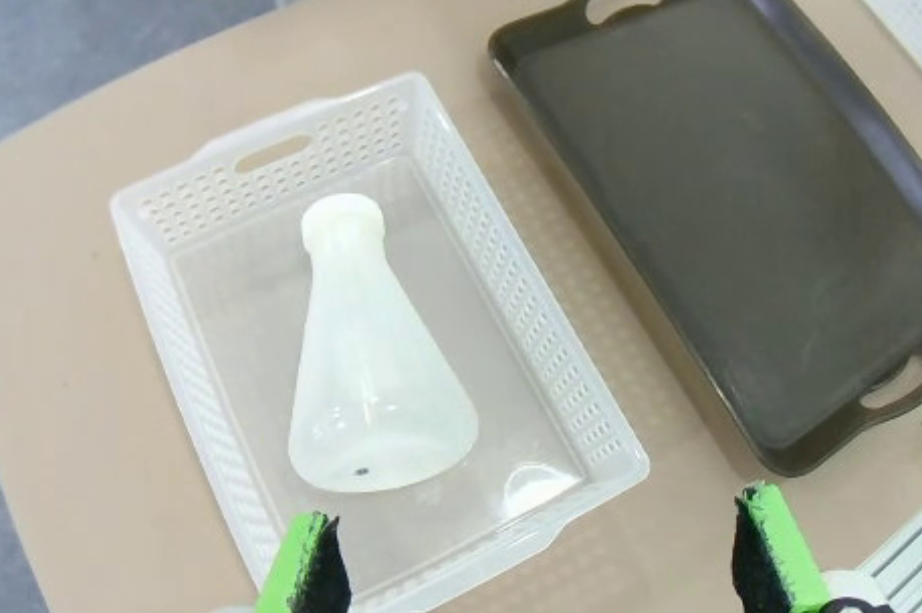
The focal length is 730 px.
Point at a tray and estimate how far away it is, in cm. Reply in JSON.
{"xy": [208, 230], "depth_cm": 46.5}
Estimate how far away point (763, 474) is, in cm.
46.5
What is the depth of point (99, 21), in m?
1.537
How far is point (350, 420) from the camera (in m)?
0.352
